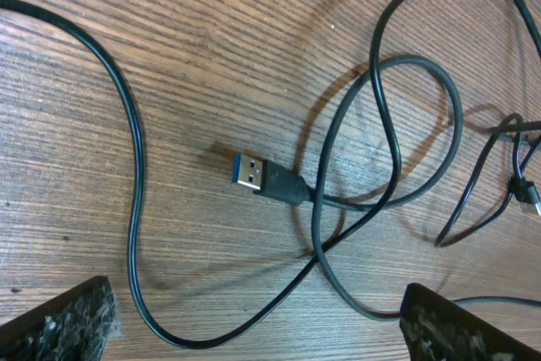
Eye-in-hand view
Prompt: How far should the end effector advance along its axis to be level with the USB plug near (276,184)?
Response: 5.5 centimetres

